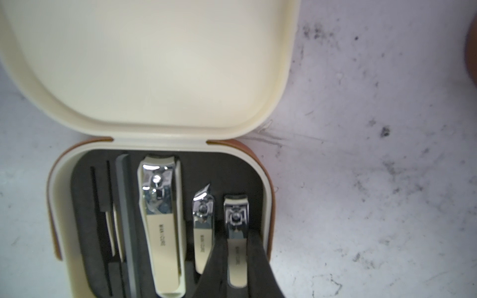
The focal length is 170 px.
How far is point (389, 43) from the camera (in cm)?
9.0
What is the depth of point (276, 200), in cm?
10.6
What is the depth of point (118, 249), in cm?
9.3
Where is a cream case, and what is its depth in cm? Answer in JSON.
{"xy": [163, 76], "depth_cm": 6.8}
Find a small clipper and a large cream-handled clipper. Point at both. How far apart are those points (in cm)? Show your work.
Small clipper: pixel (202, 204), depth ≈ 8.7 cm
Large cream-handled clipper: pixel (158, 171), depth ≈ 8.0 cm
Gap in the image plane ≈ 2.6 cm
Depth gap = 8.7 - 8.0 = 0.7 cm
Straight-line distance = √(gap in the image plane² + depth gap²) = √(2.6² + 0.7²) = 2.7 cm
